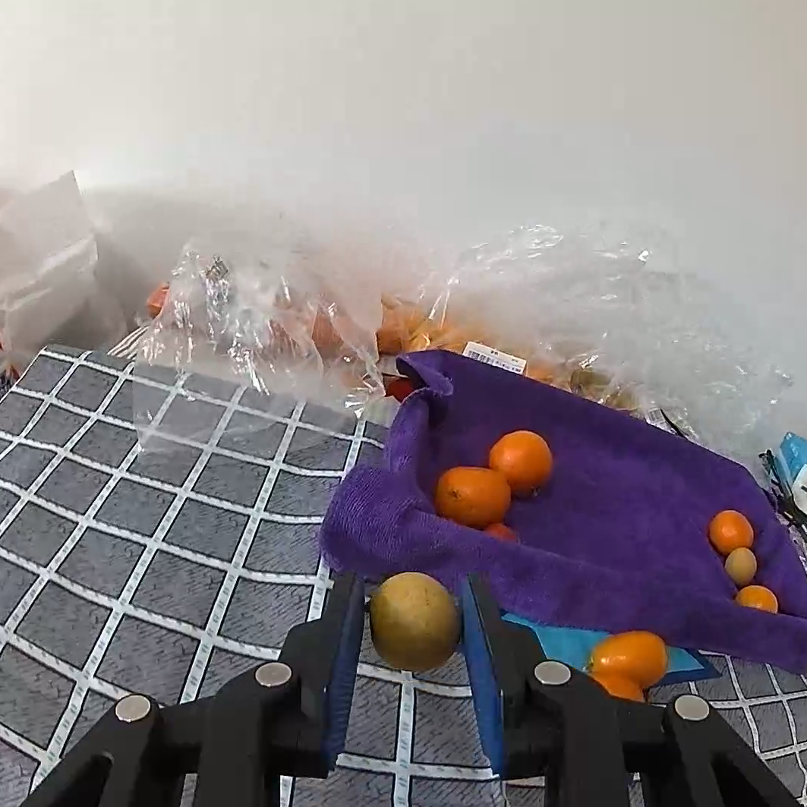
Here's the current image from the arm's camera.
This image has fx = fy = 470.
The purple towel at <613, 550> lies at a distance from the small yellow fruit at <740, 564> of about eleven centimetres.
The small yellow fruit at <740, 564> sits twenty-seven centimetres from the camera.
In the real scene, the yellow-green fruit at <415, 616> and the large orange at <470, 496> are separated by fourteen centimetres, point to point.
